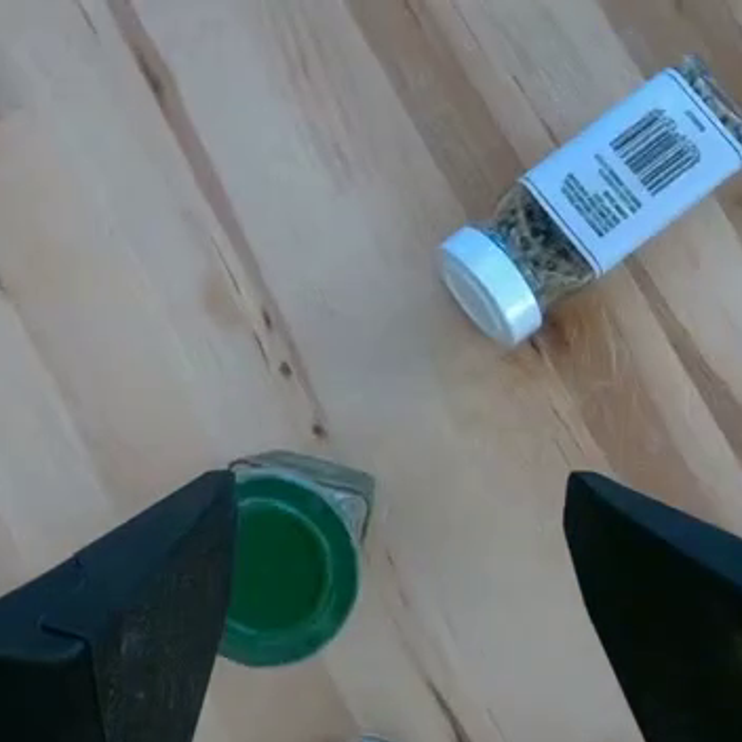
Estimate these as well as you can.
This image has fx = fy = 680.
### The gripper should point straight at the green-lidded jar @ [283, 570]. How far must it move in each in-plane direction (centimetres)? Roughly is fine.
left: 2 and down: 4

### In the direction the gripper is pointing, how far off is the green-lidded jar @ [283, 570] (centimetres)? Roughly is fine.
4

